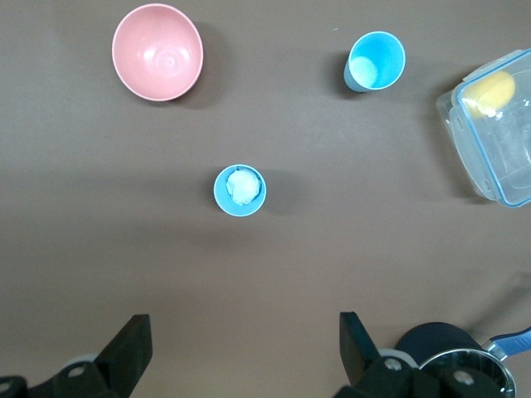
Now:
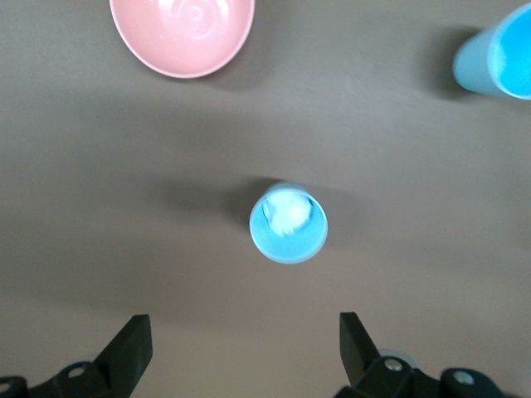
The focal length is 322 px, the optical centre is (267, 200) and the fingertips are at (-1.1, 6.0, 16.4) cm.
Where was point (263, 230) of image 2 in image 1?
[227, 202]
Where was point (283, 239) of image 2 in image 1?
[242, 207]
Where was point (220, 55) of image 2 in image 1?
[186, 83]
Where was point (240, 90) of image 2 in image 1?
[203, 108]
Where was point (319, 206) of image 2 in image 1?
[265, 181]
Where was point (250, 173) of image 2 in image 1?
[216, 165]
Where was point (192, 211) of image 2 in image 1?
[177, 198]
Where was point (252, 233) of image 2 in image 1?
[221, 205]
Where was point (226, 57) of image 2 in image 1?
[190, 83]
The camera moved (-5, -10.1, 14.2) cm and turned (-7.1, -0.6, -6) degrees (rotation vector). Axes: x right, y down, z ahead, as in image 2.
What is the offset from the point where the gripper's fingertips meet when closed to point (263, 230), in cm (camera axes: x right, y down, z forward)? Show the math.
Same point in image 1: (227, 202)
Lens distortion: small
Without the rotation = (227, 202) rotated by (7.1, 0.6, 6) degrees = (232, 158)
Shift in y = 158 - 230 = -72 px
Pixels from centre = 158 - 200 = -42 px
Depth = (focal length * move down - pixels from centre * move ahead) / shift = (322 * (-10.1) - (-42) * 14.2) / (-72) = (-3252.2 - (-596.4)) / (-72) = -2655.8 / (-72) = 36.9 cm
Right of the camera = (x - centre x) * depth / focal length = (263 - 267) * 36.9 / 322 = -0.5 cm
Down from the camera = (y - centre y) * depth / focal length = (230 - 200) * 36.9 / 322 = 3.4 cm
Offset = (right, down, depth) - fingertips = (-0.5, 3.4, 36.9) - (-1.1, 6.0, 16.4) = (0.6, -2.6, 20.5) cm
Is that point where the fingertips would close? no
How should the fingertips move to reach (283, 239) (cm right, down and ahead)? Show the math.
Same point in image 1: (242, 207)
Lens distortion: small
Without the rotation = (242, 207) rotated by (7.1, 0.6, 6) degrees = (247, 165)
Shift in y = 165 - 239 = -74 px
Pixels from centre = 165 - 200 = -35 px
Depth = (focal length * move down - pixels from centre * move ahead) / shift = (322 * (-10.1) - (-35) * 14.2) / (-74) = (-3252.2 - (-497)) / (-74) = -2755.2 / (-74) = 37.2 cm
Right of the camera = (x - centre x) * depth / focal length = (283 - 267) * 37.2 / 322 = 1.8 cm
Down from the camera = (y - centre y) * depth / focal length = (239 - 200) * 37.2 / 322 = 4.5 cm
Offset = (right, down, depth) - fingertips = (1.8, 4.5, 37.2) - (-1.1, 6.0, 16.4) = (2.9, -1.5, 20.8) cm
Is that point where the fingertips would close? no
